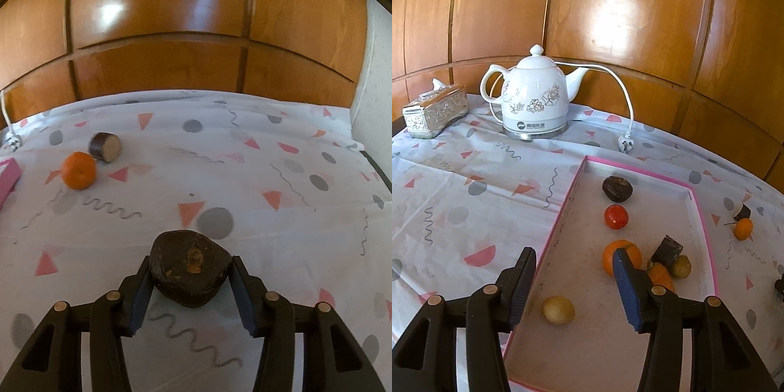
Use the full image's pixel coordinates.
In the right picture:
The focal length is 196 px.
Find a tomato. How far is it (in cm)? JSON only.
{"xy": [616, 217], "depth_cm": 22.1}
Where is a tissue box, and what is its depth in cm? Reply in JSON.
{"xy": [437, 110], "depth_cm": 35.9}
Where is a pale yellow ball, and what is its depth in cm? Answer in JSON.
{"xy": [558, 309], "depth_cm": 13.8}
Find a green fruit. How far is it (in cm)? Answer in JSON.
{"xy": [681, 266], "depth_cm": 17.9}
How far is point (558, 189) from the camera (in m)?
0.280
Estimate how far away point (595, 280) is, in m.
0.183
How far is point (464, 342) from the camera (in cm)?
12.0
